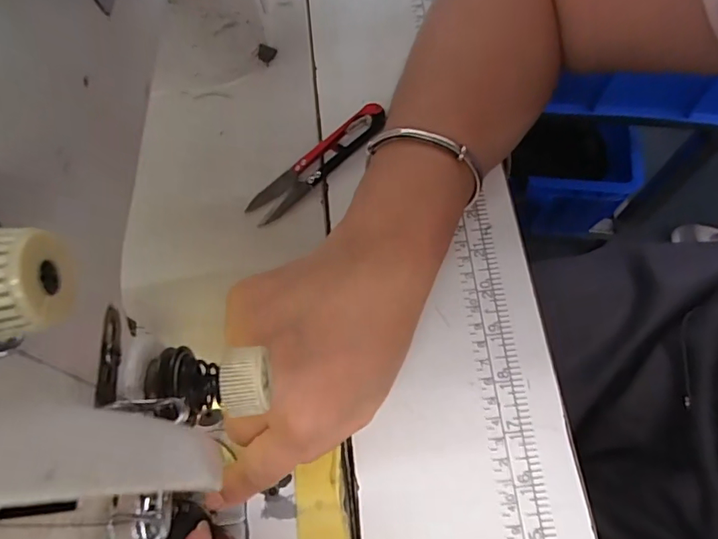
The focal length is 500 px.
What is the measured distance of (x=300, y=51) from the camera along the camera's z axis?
356 millimetres

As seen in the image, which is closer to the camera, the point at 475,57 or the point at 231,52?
the point at 475,57

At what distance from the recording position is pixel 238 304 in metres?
0.218

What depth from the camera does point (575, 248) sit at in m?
0.970

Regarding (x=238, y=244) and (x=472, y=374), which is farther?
(x=238, y=244)

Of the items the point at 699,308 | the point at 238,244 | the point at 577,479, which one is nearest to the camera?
the point at 577,479

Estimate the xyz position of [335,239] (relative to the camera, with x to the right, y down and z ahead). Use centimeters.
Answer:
(-1.2, -1.5, 24.5)

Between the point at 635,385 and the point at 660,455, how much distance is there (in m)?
0.055

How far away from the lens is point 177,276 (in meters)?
0.296

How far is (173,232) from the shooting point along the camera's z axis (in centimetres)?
31.1

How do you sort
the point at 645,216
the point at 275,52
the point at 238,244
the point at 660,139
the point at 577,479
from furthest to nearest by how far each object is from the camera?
the point at 645,216 > the point at 660,139 > the point at 275,52 > the point at 238,244 > the point at 577,479

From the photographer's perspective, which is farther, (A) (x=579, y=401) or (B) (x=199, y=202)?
(A) (x=579, y=401)

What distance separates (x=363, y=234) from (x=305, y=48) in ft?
0.617

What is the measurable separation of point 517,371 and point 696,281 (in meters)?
0.244

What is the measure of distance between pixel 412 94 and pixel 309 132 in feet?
0.308

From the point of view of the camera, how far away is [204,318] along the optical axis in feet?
0.946

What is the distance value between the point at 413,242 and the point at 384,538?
5.68 inches

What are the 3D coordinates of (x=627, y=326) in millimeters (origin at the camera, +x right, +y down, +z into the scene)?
(225, 48, 420)

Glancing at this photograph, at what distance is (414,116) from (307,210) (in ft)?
0.300

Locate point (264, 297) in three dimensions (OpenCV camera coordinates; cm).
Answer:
(-4.1, 1.2, 21.9)

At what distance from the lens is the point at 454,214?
0.253m

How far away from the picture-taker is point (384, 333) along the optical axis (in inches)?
8.80

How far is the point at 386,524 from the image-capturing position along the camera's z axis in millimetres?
246
